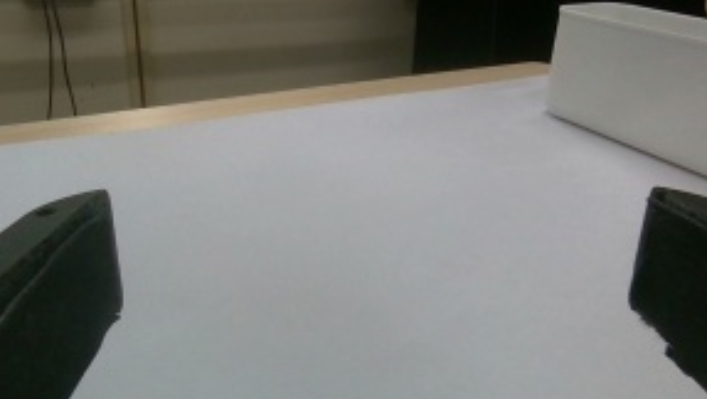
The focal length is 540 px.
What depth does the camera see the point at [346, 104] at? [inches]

18.6 inches

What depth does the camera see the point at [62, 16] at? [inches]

49.1 inches

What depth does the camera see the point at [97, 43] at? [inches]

52.3 inches

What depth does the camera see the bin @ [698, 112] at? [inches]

15.4 inches

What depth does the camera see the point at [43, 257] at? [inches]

2.6 inches

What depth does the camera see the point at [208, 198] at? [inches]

12.5 inches

